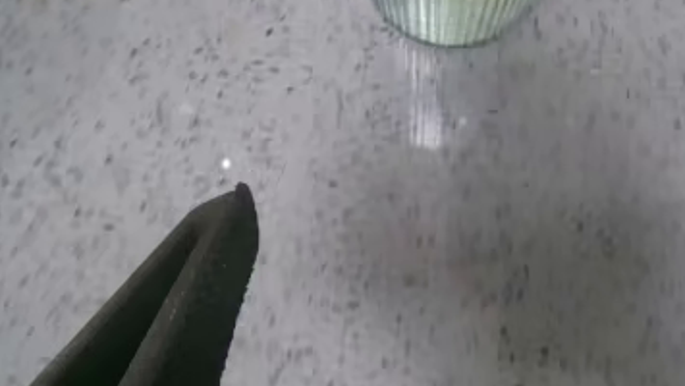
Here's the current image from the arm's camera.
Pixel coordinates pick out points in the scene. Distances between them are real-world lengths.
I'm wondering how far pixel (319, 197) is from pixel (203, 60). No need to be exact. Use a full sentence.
Taking depth into account, pixel (203, 60) and pixel (319, 197) are 3 inches apart.

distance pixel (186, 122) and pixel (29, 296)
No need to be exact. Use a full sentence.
Pixel (29, 296) lies at a distance from pixel (186, 122) of about 3 inches.

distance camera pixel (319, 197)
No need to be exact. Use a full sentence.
Pixel (319, 197) has a depth from the camera of 10 inches.

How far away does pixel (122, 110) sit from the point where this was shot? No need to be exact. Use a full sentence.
The camera's distance to pixel (122, 110) comes out to 10 inches.

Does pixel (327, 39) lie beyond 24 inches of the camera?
No

